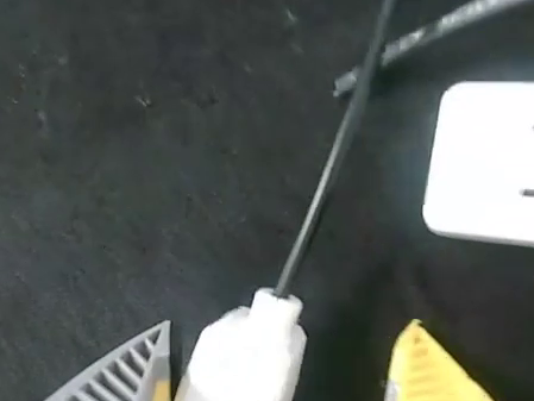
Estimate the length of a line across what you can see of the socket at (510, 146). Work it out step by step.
Actual span ≈ 3.0 cm
Endpoints: (510, 81), (510, 243)
Span in the image = 243 - 81 = 162 px
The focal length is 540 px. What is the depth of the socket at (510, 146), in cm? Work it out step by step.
Depth = focal length × actual span / span in the image = 540 × 3.0 / 162 = 10.0 cm
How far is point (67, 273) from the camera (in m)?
0.15
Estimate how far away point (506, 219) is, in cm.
10.4
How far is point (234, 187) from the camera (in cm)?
14.0
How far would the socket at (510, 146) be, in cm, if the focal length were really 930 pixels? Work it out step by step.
Depth = focal length × actual span / span in the image = 930 × 3.0 / 162 = 17.2 cm
